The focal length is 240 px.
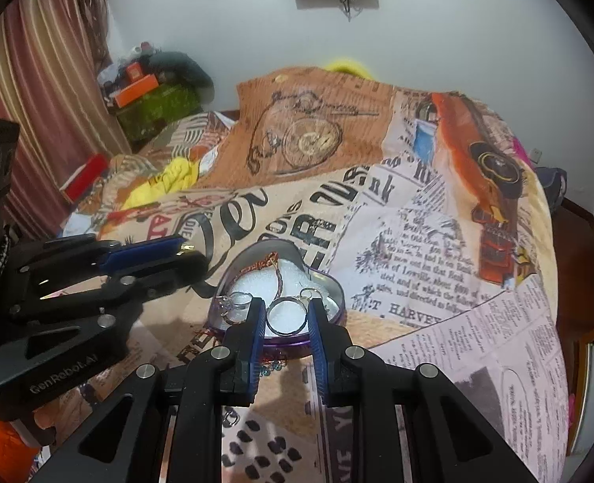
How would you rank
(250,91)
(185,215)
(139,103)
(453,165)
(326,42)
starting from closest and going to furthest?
(185,215), (453,165), (250,91), (326,42), (139,103)

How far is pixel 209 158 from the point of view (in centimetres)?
63.7

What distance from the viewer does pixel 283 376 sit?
0.16 meters

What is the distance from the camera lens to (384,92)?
56.2 cm

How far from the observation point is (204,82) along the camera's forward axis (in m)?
1.30

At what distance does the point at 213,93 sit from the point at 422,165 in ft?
5.30

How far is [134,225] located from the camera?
0.30 metres

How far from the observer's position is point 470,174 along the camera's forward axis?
0.39m

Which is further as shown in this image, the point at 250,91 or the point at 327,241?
the point at 250,91

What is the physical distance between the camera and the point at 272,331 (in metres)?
0.16

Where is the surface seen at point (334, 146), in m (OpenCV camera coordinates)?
(0.075, -0.186, 0.450)

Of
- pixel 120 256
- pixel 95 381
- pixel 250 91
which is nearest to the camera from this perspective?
pixel 120 256

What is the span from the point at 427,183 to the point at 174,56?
1.58 meters

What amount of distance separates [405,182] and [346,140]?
17.5cm

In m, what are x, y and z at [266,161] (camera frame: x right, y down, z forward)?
(-0.062, -0.168, 0.487)

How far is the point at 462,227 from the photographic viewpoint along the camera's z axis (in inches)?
9.02

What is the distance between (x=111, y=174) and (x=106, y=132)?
91.2cm

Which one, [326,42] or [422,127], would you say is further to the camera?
[326,42]

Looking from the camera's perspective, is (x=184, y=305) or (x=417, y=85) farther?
(x=417, y=85)

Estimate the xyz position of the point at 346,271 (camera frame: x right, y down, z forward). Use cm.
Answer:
(4.5, 2.7, 22.2)

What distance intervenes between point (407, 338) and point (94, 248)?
0.747 ft

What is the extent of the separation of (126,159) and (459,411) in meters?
1.13

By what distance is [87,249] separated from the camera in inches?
4.05
